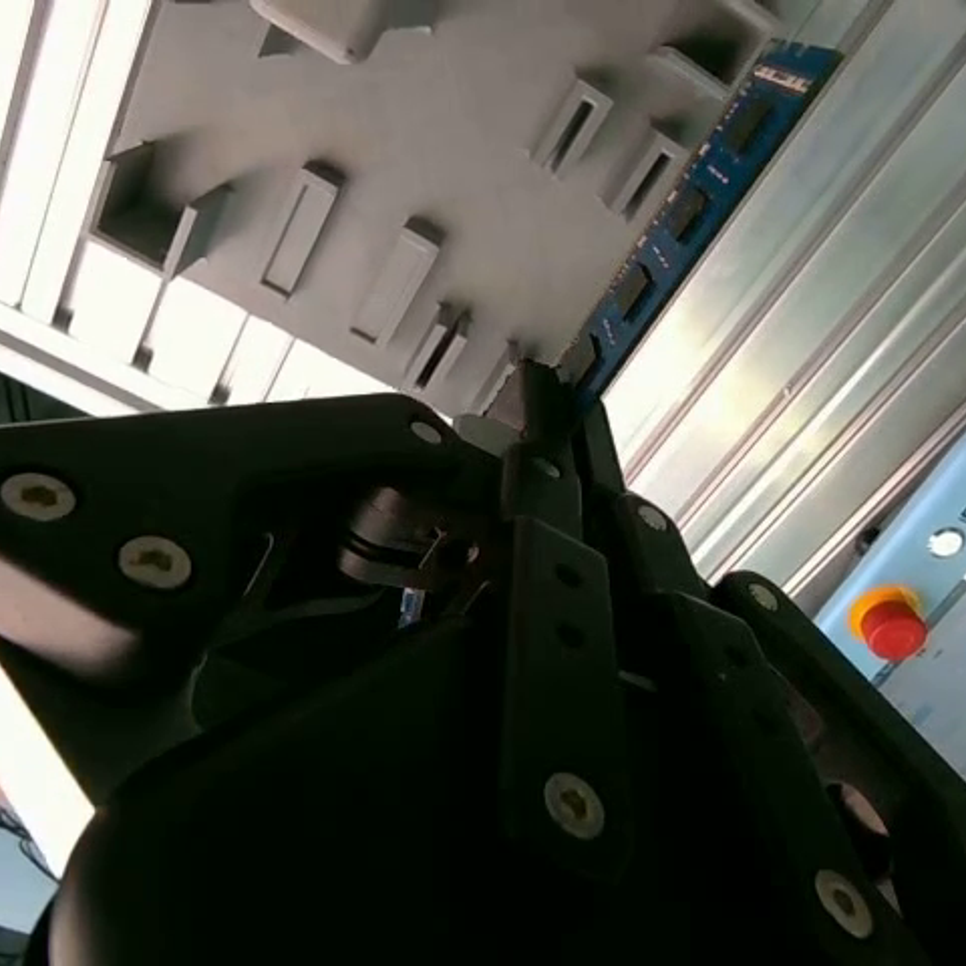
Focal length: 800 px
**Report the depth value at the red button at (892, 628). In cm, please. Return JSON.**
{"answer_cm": 38.5}

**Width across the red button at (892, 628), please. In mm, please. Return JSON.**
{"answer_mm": 27}

